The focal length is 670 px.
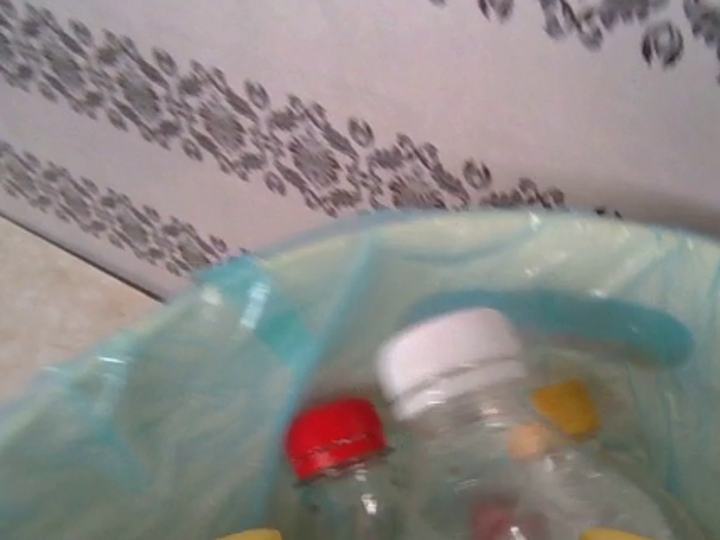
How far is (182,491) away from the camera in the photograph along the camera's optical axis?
172 mm

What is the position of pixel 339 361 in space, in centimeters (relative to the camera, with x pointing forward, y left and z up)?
(18.7, 0.5, -2.6)

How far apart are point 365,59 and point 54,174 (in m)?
0.333

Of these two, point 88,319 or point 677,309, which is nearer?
point 677,309

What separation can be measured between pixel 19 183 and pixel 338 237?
487 mm

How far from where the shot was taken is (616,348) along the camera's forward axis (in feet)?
0.639

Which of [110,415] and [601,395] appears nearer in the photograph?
[110,415]

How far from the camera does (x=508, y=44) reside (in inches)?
9.48

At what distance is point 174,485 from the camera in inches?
6.63

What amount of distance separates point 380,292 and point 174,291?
0.396m

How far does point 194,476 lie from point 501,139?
175mm

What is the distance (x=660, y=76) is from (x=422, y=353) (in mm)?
135

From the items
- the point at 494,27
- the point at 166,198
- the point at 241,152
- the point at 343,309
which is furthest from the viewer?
the point at 166,198

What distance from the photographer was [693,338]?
180mm

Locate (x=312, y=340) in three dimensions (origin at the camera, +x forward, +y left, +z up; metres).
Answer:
(0.175, 0.012, -0.018)

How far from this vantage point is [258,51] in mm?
317

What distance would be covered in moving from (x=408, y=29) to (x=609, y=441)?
172 millimetres

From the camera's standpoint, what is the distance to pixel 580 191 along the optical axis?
0.865 ft

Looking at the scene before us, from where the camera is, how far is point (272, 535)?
87mm

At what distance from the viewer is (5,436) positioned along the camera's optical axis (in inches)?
5.41

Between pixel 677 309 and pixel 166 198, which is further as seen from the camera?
pixel 166 198

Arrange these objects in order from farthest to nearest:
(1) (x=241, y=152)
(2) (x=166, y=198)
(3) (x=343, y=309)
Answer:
(2) (x=166, y=198), (1) (x=241, y=152), (3) (x=343, y=309)

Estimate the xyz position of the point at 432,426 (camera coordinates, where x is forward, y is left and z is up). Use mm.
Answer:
(152, -17, -36)
